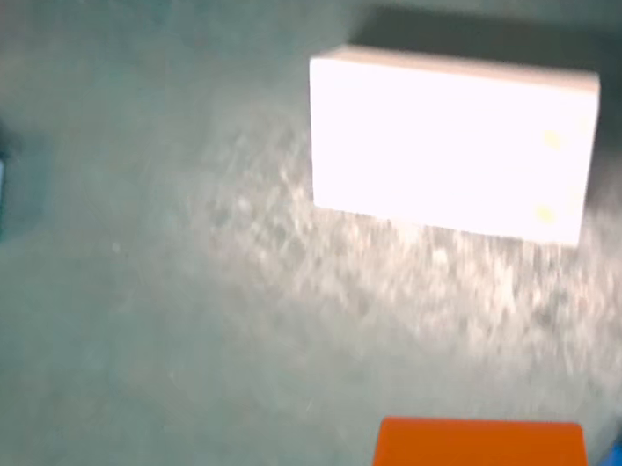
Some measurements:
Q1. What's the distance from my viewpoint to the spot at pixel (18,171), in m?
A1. 0.218m from the camera.

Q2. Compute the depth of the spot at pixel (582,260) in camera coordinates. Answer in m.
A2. Looks like 0.144m.

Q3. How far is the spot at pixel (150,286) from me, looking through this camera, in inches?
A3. Approximately 8.3in.

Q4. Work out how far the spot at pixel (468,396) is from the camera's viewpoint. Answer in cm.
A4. I'd say 17.5cm.

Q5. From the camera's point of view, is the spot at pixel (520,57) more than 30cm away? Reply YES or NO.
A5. NO

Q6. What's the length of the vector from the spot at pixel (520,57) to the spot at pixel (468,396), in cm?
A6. 9.5cm

